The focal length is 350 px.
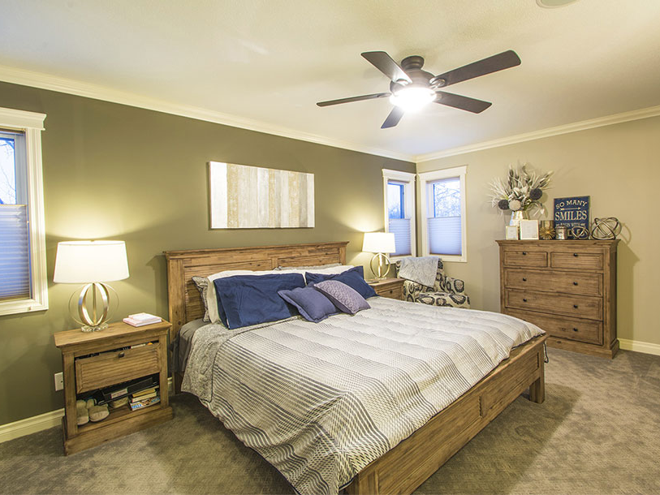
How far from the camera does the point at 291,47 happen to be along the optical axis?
224cm

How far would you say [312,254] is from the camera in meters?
4.16

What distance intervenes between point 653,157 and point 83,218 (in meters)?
5.41

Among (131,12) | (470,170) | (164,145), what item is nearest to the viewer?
(131,12)

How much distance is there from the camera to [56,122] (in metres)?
2.67

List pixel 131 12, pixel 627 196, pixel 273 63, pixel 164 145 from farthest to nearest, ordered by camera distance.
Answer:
pixel 627 196, pixel 164 145, pixel 273 63, pixel 131 12

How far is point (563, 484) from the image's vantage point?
1835 mm

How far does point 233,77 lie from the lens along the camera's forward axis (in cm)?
265

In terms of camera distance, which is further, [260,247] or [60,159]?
[260,247]

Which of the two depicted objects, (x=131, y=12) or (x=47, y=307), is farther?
(x=47, y=307)

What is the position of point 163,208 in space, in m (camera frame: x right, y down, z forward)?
(-1.49, -0.35, 3.17)

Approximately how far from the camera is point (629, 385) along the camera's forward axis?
9.67 feet

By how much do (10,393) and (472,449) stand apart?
3179 mm

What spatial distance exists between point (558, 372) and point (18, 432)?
445 cm

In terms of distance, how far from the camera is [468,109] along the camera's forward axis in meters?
2.56

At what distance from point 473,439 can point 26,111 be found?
12.6 ft

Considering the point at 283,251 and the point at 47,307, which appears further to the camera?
the point at 283,251

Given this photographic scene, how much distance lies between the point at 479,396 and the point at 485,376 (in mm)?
124

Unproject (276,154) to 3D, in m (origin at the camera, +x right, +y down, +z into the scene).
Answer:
(-0.60, -1.04, 3.93)

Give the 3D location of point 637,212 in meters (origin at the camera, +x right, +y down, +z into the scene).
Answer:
(3.32, -0.38, 3.68)

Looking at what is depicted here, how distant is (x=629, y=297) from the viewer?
3762 millimetres

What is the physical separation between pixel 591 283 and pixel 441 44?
2998 millimetres

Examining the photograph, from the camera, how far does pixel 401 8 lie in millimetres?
1861
